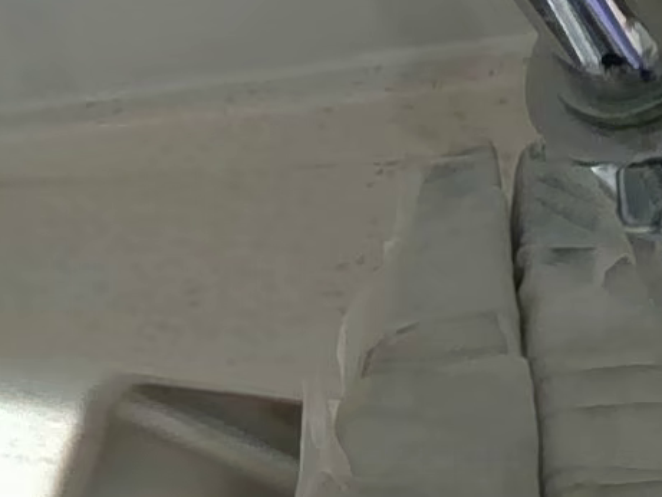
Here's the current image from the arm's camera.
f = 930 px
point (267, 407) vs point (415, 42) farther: Point (267, 407)
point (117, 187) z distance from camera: 38.9 centimetres
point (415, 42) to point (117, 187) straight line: 16.8 centimetres
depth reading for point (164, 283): 35.4 centimetres
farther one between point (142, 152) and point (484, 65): Point (142, 152)
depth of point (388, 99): 28.9 centimetres
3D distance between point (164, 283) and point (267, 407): 6.4 centimetres
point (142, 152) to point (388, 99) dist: 12.0 centimetres
